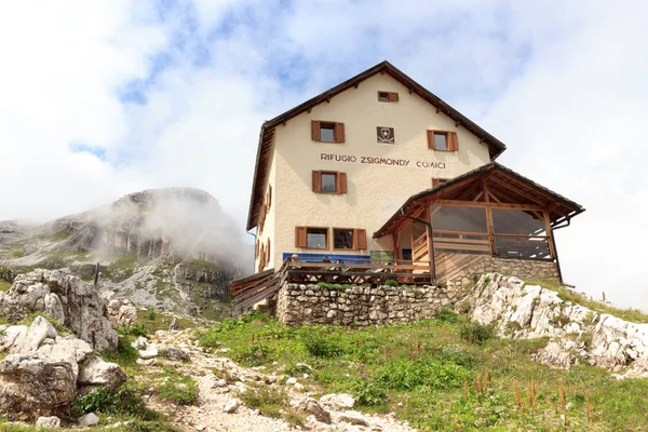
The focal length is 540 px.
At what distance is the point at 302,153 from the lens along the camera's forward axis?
2834cm

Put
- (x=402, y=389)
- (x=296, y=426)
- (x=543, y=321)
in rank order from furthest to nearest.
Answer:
1. (x=543, y=321)
2. (x=402, y=389)
3. (x=296, y=426)

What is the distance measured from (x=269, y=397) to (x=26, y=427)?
15.9 feet

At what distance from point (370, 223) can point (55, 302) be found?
18.3 metres

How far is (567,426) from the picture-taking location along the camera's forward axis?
30.6ft

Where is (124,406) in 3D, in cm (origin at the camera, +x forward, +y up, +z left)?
(869, -307, 321)

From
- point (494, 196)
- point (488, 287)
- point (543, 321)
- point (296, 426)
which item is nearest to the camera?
point (296, 426)

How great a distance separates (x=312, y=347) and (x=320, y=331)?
3.74 metres

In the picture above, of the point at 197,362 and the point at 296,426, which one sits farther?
the point at 197,362

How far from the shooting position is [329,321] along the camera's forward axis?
21.4 meters

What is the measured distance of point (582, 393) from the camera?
11.3 m

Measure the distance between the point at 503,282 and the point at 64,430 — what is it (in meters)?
15.8

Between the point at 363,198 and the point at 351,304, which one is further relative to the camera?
the point at 363,198

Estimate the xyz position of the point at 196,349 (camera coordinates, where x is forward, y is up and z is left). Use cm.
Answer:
(1684, -416, 399)

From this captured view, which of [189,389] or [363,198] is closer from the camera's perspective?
[189,389]

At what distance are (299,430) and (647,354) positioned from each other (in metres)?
8.55

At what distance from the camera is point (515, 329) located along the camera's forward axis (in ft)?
56.4

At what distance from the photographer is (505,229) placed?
28844 mm

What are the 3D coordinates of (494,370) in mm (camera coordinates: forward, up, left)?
(13461, -3864, -4241)

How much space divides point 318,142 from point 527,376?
1832 centimetres

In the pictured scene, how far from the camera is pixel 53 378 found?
8.08 meters

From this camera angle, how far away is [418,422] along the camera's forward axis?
10148 mm

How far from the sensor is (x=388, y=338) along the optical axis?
59.6 ft
